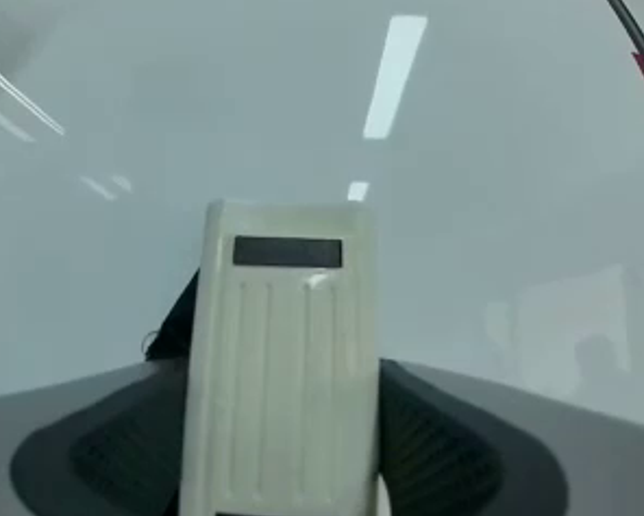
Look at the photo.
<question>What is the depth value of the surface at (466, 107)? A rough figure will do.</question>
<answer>6 in</answer>
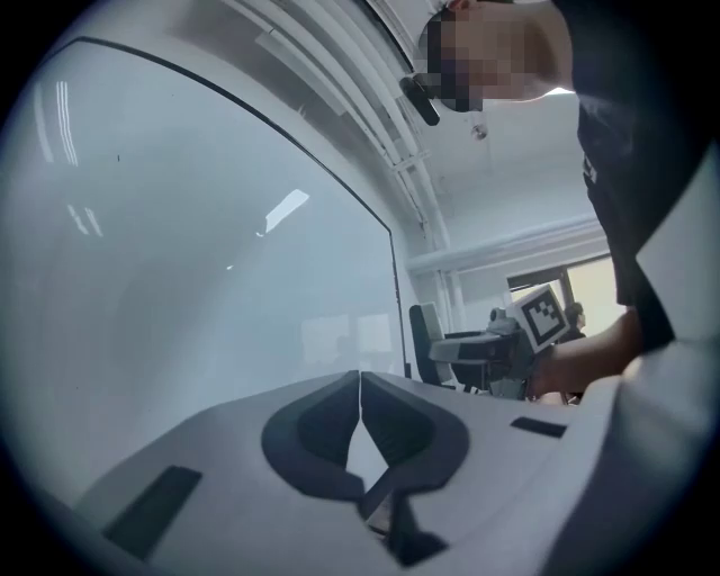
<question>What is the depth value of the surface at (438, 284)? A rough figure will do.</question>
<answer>79 in</answer>
